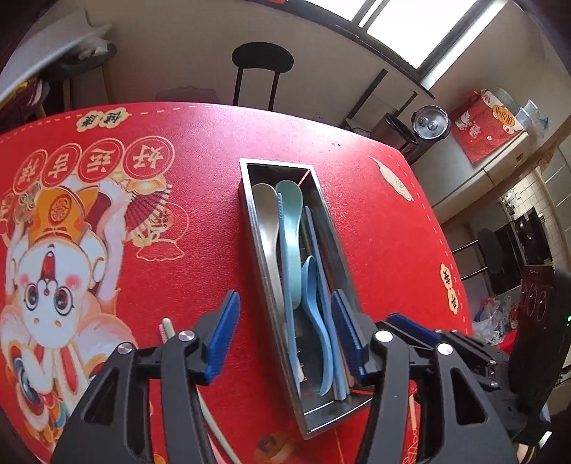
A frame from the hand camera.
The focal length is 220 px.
Query: The spot at pixel [428, 331] is how far from the camera? Answer in inches.
Result: 5.4 inches from the camera.
Query: The spot at pixel [461, 259] is how far from the camera? Answer in inches.
Result: 78.7 inches from the camera.
Query: The spot at pixel [379, 156] is how far from the camera? Answer in inches.
Result: 18.2 inches from the camera.
Query: The spot at pixel [195, 211] is how far from the camera? Answer in inches.
Result: 8.9 inches from the camera.
Query: The spot at pixel [420, 152] is how far from the camera? Answer in inches.
Result: 59.4 inches from the camera.
Query: The spot at pixel [293, 69] is how far from the camera? Answer in inches.
Result: 34.4 inches from the camera.
Query: Please tell me the depth of the spot at pixel [297, 305] as seen from the camera. Answer in inches.
Result: The depth is 8.1 inches.
